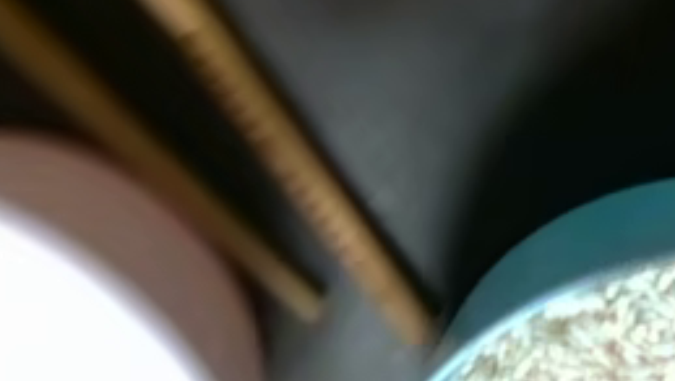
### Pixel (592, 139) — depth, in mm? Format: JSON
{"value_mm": 145}

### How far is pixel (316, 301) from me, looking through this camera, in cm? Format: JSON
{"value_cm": 16.7}

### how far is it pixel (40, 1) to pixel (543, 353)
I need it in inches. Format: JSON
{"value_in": 4.5}

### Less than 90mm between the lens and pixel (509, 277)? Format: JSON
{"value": false}

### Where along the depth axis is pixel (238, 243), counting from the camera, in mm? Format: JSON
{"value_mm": 163}

